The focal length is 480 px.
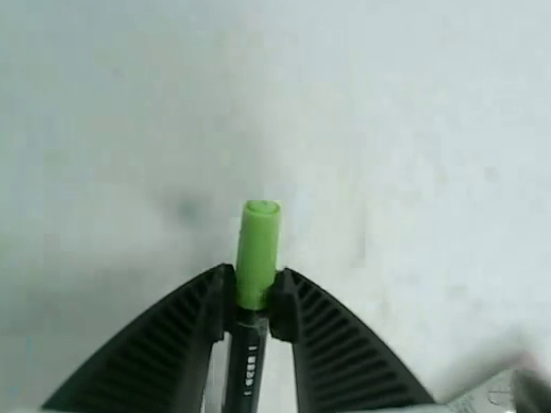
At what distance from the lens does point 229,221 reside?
159mm

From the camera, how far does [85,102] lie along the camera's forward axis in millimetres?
151

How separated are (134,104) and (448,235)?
111 millimetres

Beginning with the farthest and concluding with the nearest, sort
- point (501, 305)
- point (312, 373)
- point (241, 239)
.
point (501, 305) → point (241, 239) → point (312, 373)

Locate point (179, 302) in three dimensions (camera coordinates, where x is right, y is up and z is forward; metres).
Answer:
(-0.023, -0.023, 0.115)

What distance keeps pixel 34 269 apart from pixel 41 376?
40 mm

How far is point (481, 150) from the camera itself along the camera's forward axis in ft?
0.503

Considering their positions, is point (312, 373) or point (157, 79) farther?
point (157, 79)

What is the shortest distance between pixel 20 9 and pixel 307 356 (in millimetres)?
131

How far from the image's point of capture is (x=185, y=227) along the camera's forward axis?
0.522 feet

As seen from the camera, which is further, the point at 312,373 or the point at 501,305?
the point at 501,305

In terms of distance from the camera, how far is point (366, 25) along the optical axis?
0.146m

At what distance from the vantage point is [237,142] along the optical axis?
15.4 cm

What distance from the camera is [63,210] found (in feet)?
0.519

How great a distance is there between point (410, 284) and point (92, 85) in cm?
12.2

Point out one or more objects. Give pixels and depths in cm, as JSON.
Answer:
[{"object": "green cap", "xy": [260, 240], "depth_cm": 12.8}]

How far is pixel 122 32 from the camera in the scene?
5.78 inches

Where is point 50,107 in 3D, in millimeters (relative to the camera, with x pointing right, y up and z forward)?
(-71, 31, 151)
